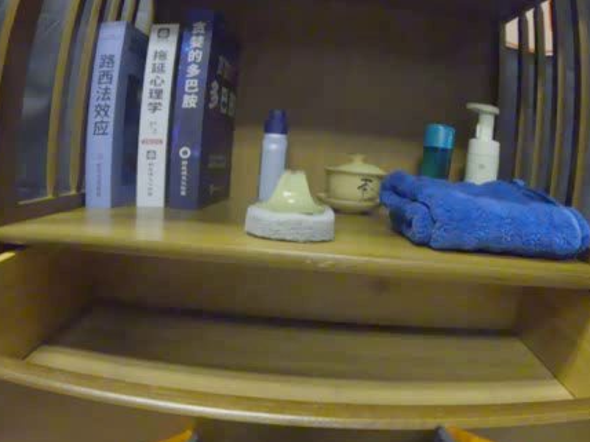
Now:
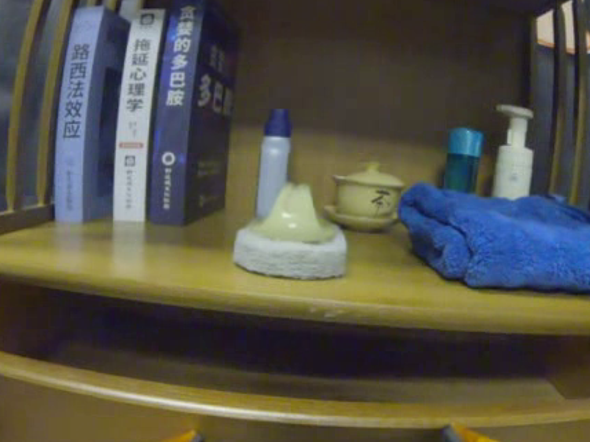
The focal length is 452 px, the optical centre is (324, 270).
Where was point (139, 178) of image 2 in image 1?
[159, 169]
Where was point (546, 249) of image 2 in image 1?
[496, 218]
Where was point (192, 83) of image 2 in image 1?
[204, 88]
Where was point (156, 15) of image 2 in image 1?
[171, 30]
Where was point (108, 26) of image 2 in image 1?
[130, 39]
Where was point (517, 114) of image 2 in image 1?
[485, 111]
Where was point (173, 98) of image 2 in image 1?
[187, 101]
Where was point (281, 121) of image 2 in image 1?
[279, 121]
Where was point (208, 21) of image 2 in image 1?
[217, 35]
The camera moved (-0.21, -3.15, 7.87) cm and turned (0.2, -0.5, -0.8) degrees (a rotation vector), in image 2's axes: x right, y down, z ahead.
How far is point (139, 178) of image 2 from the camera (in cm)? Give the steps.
In image 1: (159, 169)
Lens distortion: too large to triangulate
Estimated depth ≈ 41.6 cm
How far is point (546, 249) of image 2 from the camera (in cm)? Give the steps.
In image 1: (496, 218)
Lens distortion: too large to triangulate
Estimated depth ≈ 28.4 cm
